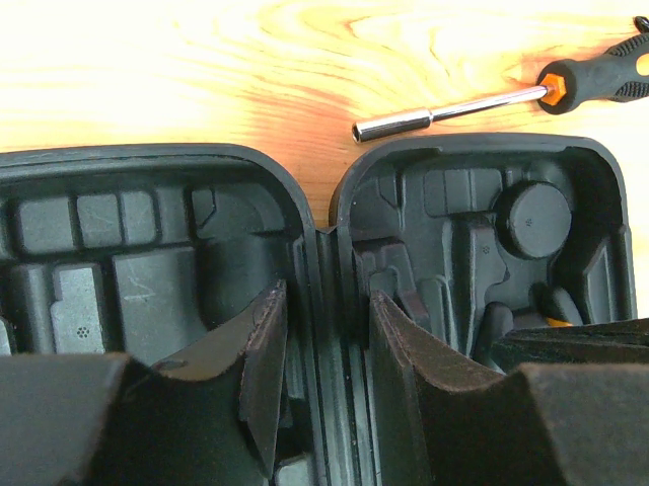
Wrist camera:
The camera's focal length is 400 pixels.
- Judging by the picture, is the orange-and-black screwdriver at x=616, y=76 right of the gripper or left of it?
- Right.
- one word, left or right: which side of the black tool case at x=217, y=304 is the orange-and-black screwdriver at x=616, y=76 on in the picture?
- Right.
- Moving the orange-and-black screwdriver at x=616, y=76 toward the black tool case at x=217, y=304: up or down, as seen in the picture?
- Down.
